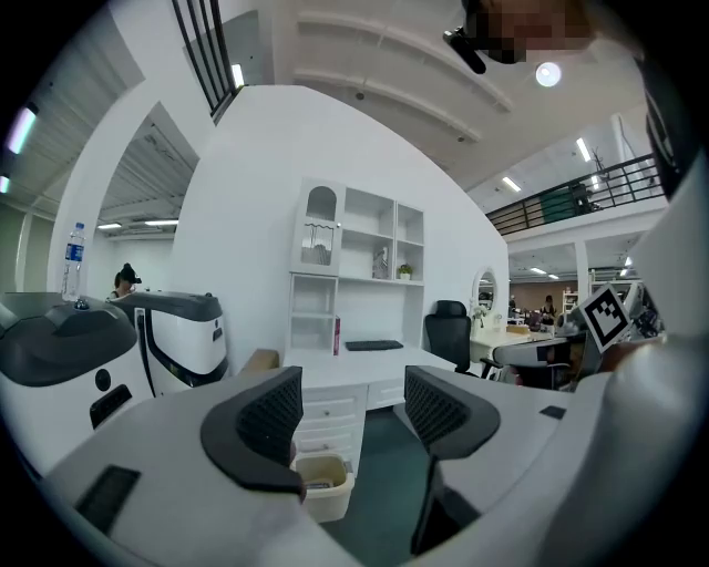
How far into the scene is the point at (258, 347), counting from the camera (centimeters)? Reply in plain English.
The depth of the point at (258, 347) is 117.6 centimeters.

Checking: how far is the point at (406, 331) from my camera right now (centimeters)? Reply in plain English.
The z-distance from the camera to the point at (406, 331) is 143.8 centimeters.

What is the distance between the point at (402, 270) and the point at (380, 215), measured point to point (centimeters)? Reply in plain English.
From the point at (402, 270) to the point at (380, 215) it is 53.8 centimeters.

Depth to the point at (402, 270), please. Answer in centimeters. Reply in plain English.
In this image, the depth of the point at (402, 270) is roughly 140.6 centimeters.

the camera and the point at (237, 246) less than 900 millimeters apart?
No.

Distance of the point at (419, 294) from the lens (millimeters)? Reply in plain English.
The estimated depth of the point at (419, 294) from the camera is 1329 millimeters.

